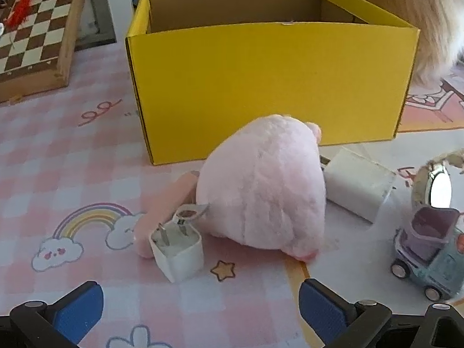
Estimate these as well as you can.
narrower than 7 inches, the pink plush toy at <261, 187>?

yes

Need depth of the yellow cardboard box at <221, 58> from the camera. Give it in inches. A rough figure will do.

~9 inches

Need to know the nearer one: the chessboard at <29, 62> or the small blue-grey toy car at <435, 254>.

the small blue-grey toy car

